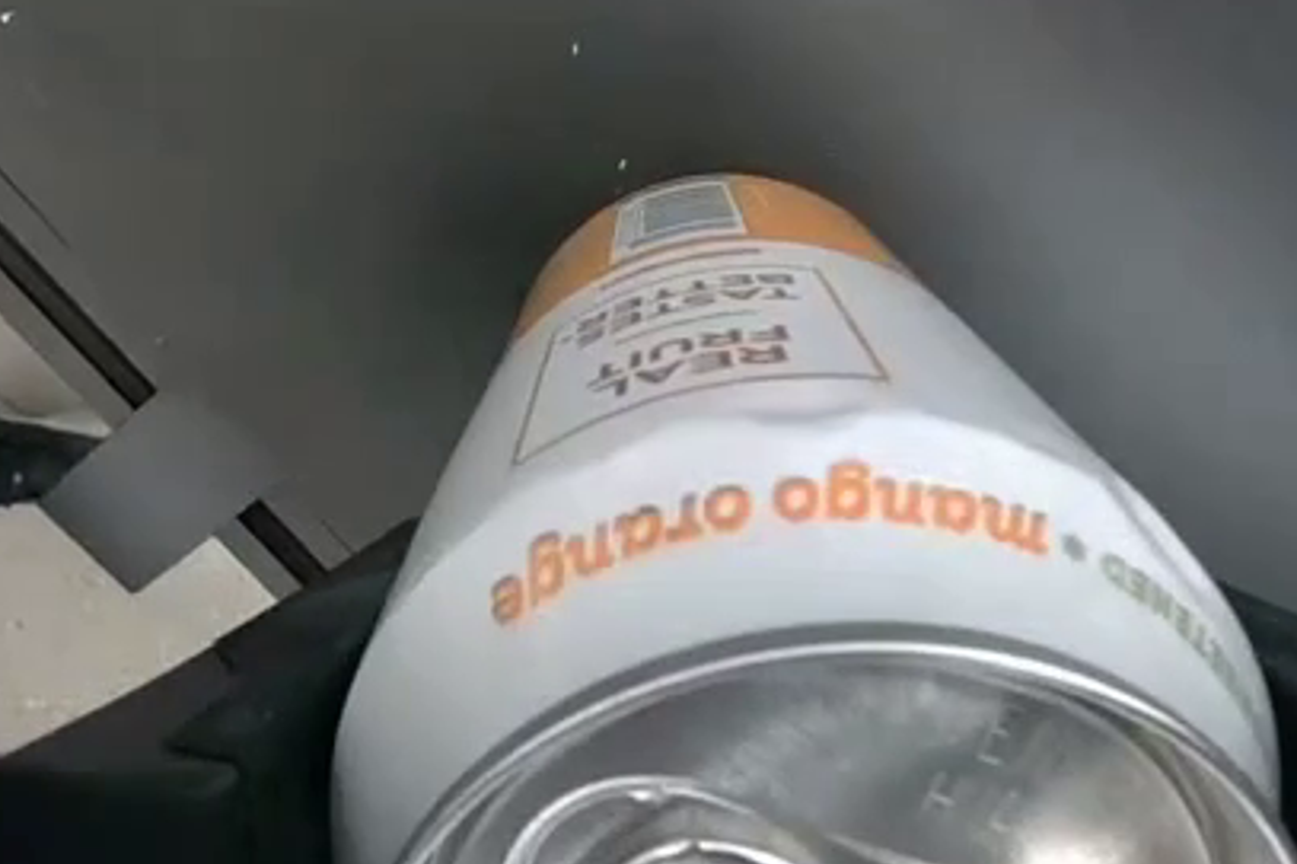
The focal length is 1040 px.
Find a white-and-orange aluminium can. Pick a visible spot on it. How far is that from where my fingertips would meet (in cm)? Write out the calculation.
Where the fingertips would meet: pixel (769, 559), depth ~ 10.9 cm
White-and-orange aluminium can: pixel (811, 690), depth ~ 6.3 cm
Forward = object depth - fingertip depth = 6.3 - 10.9 = -4.6 cm
Right of the fingertips ~ -0.2 cm
Down from the fingertips ~ 0.0 cm
Distance = sqrt(forward**2 + right**2 + down**2) = sqrt((-4.6)**2 + (-0.2)**2 + 0.0**2) = 4.6 cm
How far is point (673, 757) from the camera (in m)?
0.064
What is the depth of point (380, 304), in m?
0.172
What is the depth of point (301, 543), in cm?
18.9
